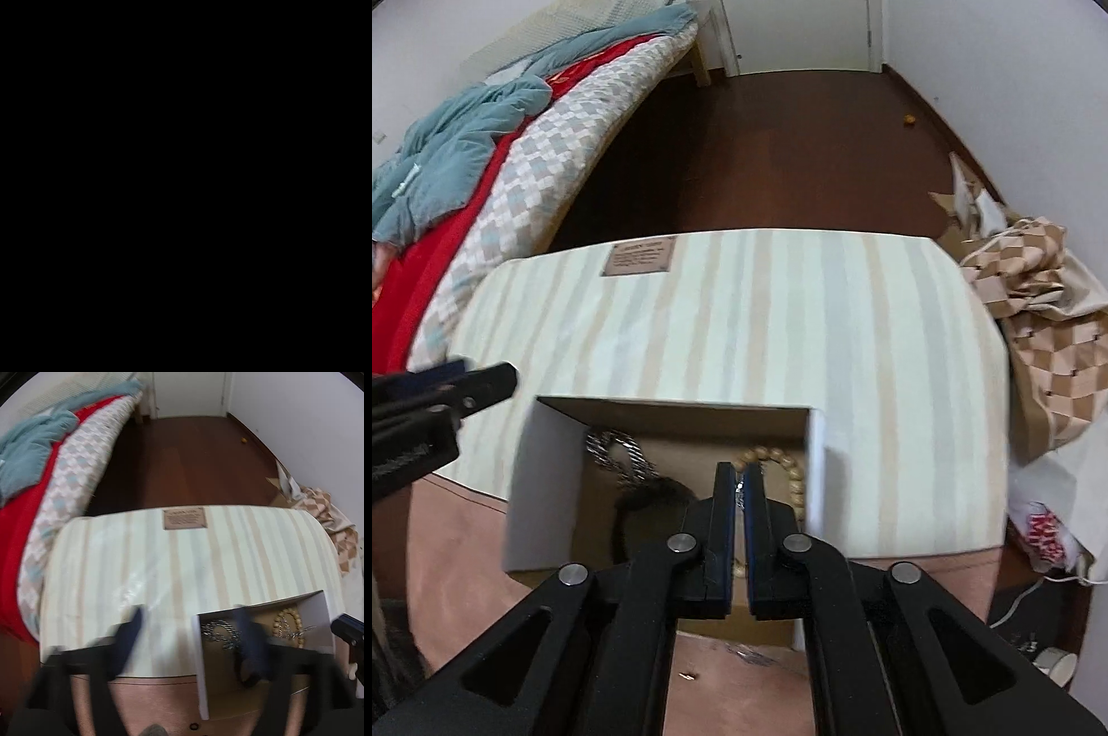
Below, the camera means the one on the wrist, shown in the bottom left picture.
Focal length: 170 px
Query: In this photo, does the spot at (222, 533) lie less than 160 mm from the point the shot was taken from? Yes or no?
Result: No.
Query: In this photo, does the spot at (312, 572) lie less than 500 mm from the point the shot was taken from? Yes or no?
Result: Yes.
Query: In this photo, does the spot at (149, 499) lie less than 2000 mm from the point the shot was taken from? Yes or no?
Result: Yes.
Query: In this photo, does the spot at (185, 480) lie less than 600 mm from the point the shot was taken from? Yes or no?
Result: No.
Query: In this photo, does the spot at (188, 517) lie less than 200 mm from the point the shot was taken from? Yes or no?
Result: No.
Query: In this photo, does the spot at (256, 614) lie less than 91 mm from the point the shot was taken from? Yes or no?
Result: No.
